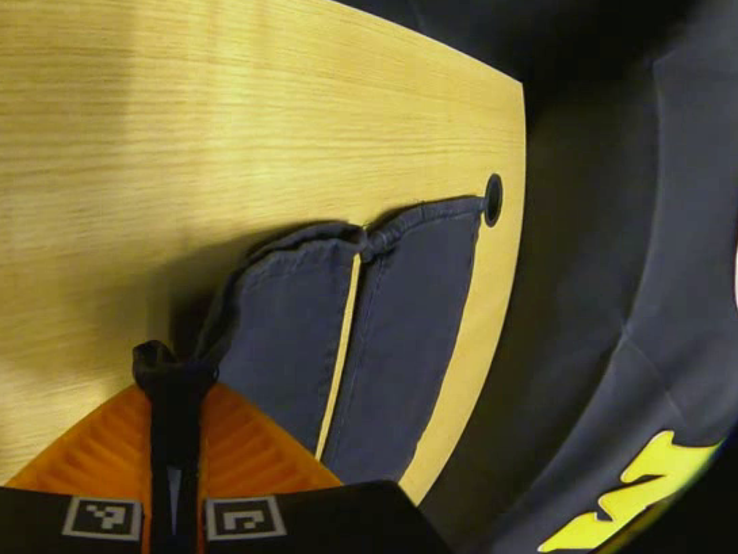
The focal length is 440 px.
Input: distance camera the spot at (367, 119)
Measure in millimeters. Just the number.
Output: 215
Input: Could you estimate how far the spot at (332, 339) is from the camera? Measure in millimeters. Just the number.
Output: 234
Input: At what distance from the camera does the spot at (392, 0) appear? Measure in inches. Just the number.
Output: 22
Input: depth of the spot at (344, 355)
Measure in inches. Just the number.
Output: 10
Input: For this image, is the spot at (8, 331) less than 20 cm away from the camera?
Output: Yep.
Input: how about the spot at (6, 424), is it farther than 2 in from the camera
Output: Yep.
